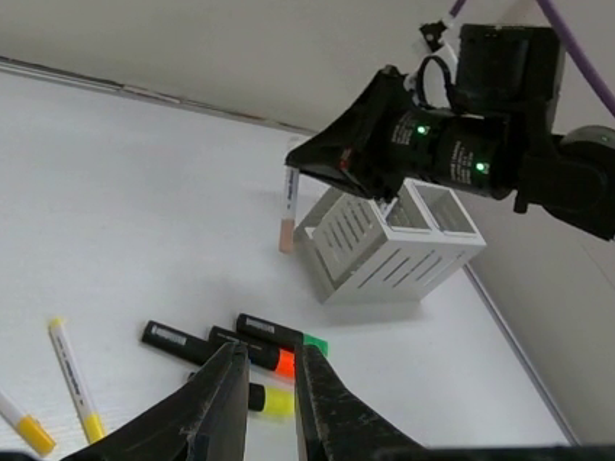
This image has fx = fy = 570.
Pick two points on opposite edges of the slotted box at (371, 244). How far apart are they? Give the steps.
True size: about 22.7 cm
Edge pixels: (299, 253), (479, 233)
Apparent size = sqrt((479 - 299)^2 + (253 - 233)^2) = 181 px
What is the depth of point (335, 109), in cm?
94.1
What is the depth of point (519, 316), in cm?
91.7
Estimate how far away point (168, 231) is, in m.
0.620
